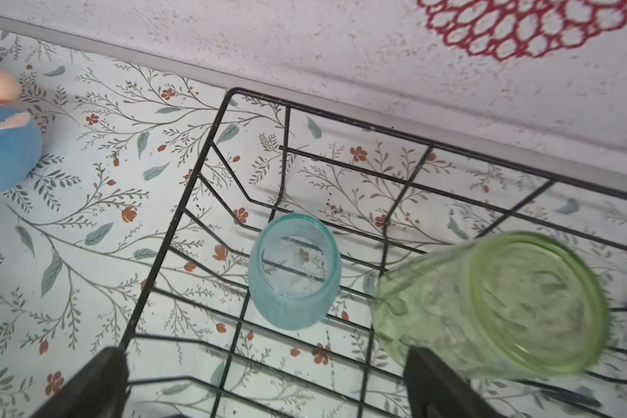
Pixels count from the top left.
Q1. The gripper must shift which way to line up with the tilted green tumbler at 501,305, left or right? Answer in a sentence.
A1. Relative to the gripper, the tilted green tumbler at 501,305 is on the right.

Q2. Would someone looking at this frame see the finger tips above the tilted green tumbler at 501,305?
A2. No.

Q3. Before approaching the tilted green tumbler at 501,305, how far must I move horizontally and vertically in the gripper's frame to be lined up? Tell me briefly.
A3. Go 109 mm right and 28 mm down.

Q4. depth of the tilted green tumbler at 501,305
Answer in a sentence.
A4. Relative to the camera, the tilted green tumbler at 501,305 sits at a depth of 150 mm.

